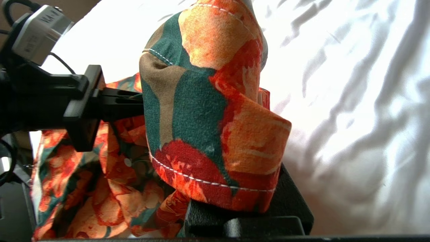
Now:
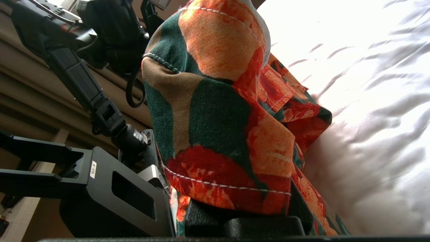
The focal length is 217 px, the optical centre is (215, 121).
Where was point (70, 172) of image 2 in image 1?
out of view
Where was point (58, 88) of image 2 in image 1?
out of view
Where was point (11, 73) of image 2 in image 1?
out of view
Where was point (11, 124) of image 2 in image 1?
out of view
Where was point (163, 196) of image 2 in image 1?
[21, 190]
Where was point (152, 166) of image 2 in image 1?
[3, 159]
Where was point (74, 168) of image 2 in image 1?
out of view
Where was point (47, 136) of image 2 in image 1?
out of view
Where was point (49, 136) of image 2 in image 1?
out of view
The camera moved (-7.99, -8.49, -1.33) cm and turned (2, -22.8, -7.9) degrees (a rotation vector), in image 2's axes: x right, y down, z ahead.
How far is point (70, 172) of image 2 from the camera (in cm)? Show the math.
Same point in image 1: out of view, so can't triangulate
Depth by eye ≈ 37.2 cm
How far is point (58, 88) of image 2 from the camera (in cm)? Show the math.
Same point in image 1: out of view, so can't triangulate
Depth by eye ≈ 142.9 cm
